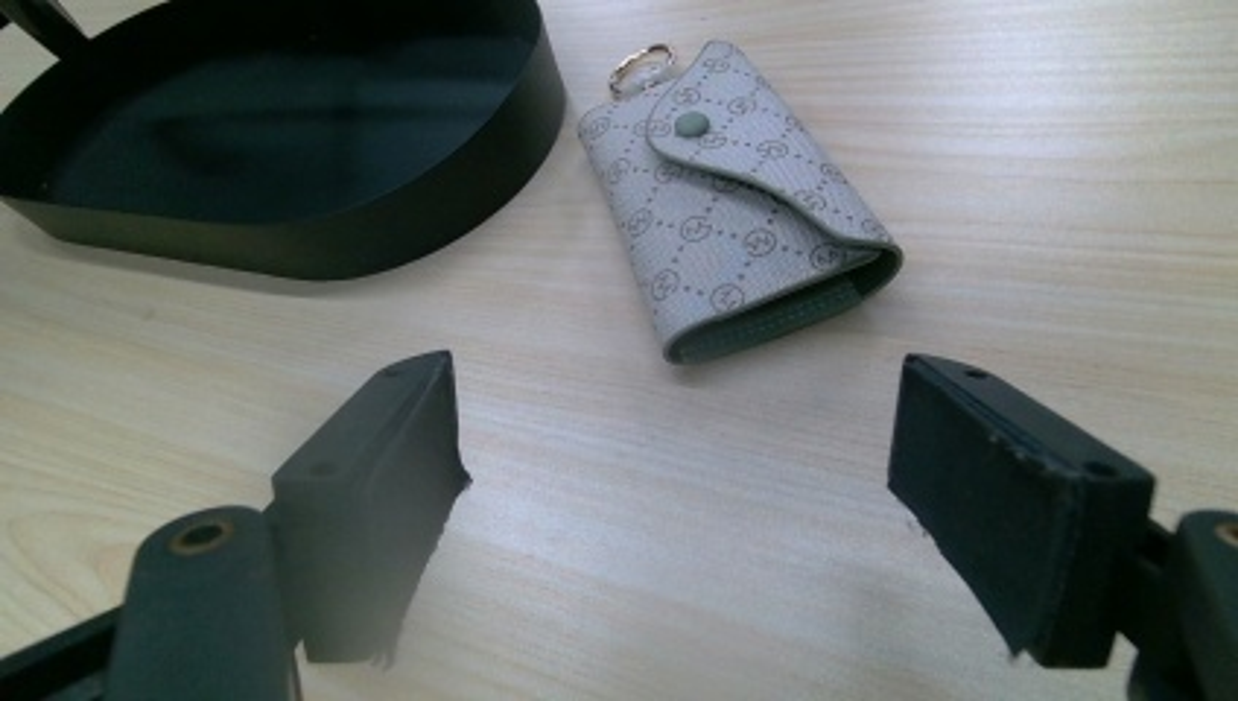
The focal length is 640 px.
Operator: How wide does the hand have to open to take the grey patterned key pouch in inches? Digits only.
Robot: 2.3
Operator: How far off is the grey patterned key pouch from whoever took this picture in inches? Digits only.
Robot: 6.9
